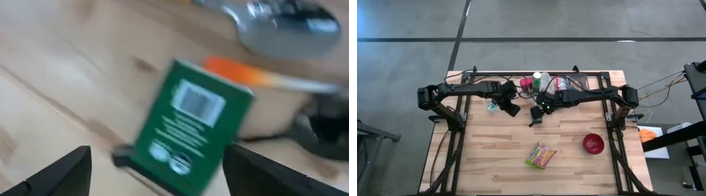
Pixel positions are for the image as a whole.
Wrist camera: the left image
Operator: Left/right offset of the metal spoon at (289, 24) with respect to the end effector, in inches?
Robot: For the metal spoon at (289, 24): 3.2 inches to the right.
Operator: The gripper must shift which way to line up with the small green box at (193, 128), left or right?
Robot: For the small green box at (193, 128), it's right.
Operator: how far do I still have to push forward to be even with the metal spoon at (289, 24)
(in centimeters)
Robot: Approx. 7.5 centimeters.
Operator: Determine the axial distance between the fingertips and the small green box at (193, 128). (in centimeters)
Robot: Around 6.4 centimeters forward.
